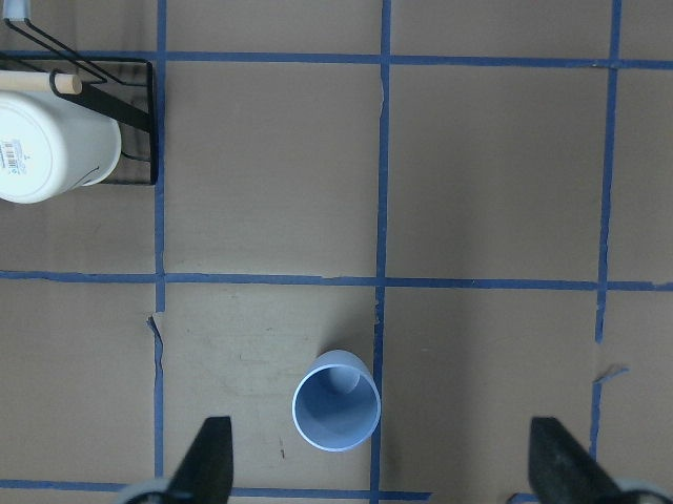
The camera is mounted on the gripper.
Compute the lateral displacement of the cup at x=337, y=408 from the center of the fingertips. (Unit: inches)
left: 0.7 inches
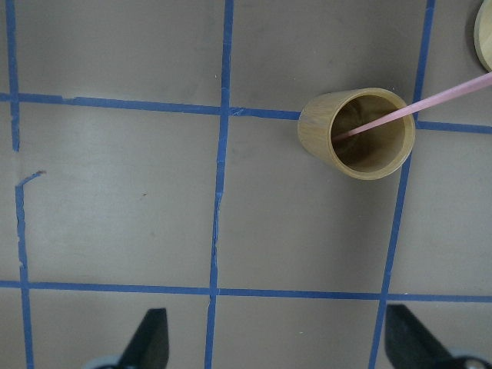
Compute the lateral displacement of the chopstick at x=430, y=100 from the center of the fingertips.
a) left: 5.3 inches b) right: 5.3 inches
b
